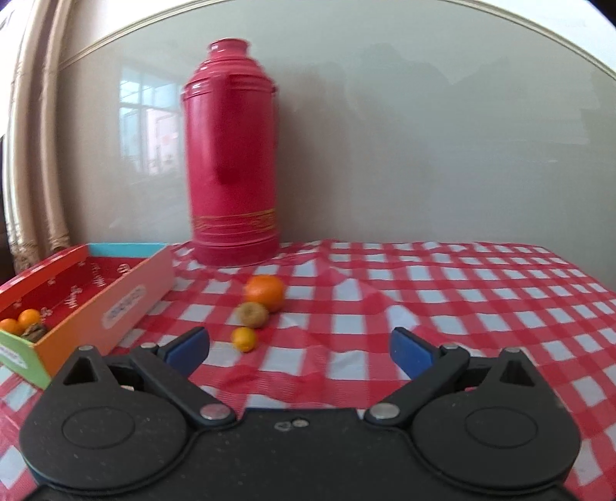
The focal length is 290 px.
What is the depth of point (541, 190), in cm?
43.8
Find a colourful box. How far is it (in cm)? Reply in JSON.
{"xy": [127, 297], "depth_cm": 24.3}
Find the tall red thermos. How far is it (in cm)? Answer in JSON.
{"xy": [231, 154], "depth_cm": 34.7}
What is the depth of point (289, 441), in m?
0.048
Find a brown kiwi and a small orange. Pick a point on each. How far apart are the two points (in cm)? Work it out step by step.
Brown kiwi: at (252, 314), depth ≈ 25.4 cm
Small orange: at (243, 339), depth ≈ 22.3 cm
Difference across the image ≈ 1.5 cm
Depth difference = 25.4 - 22.3 = 3.1 cm
Straight-line distance = sqrt(difference across the image^2 + depth difference^2) = sqrt(1.5^2 + 3.1^2) = 3.4 cm
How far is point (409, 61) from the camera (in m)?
0.401
